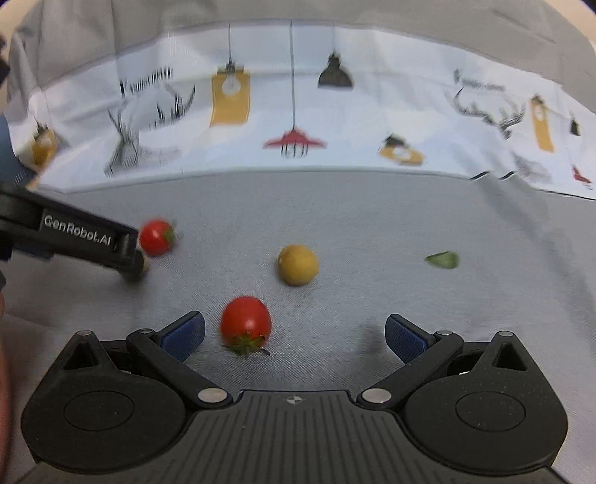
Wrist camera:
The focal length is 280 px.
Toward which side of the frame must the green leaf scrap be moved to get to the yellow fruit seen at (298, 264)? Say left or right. left
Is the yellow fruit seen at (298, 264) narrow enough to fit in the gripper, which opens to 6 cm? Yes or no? yes
